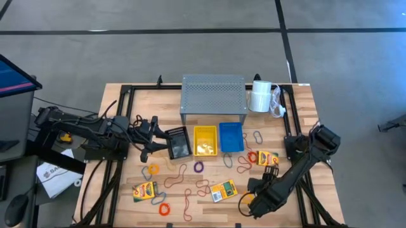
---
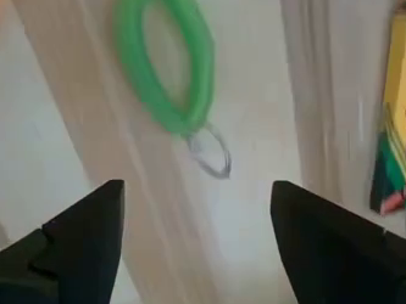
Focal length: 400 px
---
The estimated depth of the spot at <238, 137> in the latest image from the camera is seventeen centimetres.
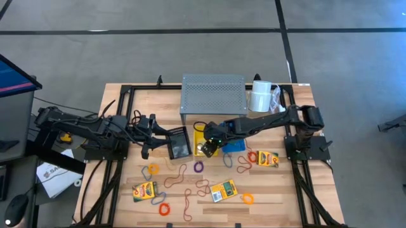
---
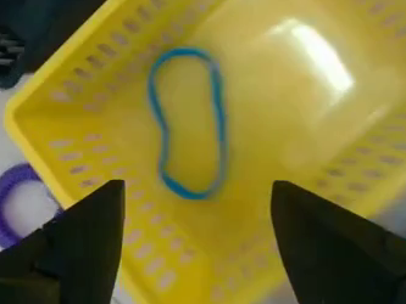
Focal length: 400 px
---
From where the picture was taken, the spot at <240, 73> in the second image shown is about fifteen centimetres away.
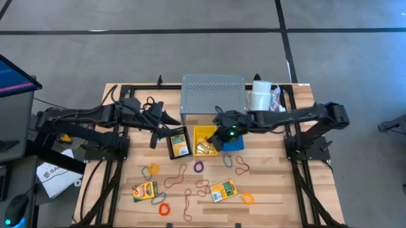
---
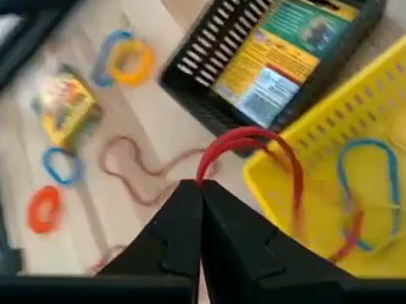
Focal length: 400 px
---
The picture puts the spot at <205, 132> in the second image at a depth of sixteen centimetres.
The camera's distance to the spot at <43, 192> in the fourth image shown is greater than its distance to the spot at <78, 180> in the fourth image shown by five centimetres.
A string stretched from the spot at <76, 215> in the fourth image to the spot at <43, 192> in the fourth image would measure fourteen centimetres.
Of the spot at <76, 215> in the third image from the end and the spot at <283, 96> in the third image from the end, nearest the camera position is the spot at <76, 215> in the third image from the end.
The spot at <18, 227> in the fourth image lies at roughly twenty-one centimetres from the camera.
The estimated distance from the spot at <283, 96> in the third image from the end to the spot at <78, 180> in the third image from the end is ten centimetres.
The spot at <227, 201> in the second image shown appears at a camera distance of eighteen centimetres.
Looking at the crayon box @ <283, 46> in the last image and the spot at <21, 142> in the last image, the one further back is the spot at <21, 142> in the last image.
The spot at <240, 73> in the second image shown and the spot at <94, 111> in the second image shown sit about six centimetres from each other.
